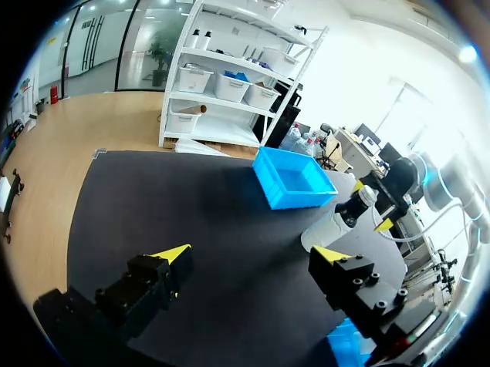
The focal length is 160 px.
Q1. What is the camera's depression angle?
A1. About 41°

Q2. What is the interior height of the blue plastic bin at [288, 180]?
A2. About 3 inches

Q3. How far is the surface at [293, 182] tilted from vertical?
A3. About 88°

